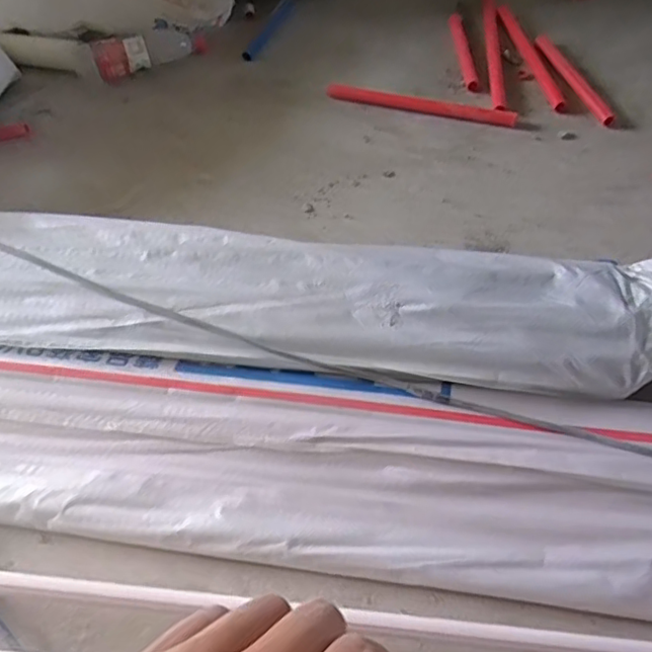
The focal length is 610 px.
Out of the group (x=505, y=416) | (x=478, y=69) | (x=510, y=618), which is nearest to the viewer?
(x=510, y=618)

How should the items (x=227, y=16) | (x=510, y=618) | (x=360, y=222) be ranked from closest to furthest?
(x=510, y=618), (x=360, y=222), (x=227, y=16)

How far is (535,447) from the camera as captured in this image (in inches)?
23.92

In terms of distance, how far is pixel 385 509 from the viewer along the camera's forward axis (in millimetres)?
603

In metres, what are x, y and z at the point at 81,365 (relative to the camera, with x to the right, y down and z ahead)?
(-0.280, 0.046, 0.712)

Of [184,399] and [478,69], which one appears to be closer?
[184,399]

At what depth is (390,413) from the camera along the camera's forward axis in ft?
2.12

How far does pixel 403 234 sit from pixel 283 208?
6.90 inches

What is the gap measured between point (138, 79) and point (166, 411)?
2.214 ft

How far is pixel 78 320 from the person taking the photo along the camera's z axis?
725 millimetres

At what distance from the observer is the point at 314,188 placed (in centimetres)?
88.9

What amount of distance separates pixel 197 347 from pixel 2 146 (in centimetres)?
59.1

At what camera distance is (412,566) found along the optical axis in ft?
1.92

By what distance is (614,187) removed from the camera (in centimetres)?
81.3

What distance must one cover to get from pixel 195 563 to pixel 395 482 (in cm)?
21.7

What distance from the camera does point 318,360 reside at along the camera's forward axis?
2.205ft

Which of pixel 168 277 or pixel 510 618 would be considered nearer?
pixel 510 618

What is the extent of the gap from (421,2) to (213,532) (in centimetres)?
98.5

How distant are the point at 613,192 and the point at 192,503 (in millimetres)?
656

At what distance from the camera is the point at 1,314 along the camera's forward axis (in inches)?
29.18

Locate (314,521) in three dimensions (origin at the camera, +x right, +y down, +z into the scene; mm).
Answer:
(-11, 193, 607)

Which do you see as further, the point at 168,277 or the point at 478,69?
the point at 478,69

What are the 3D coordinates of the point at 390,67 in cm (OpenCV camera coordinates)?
(10.8, -43.6, 102.6)
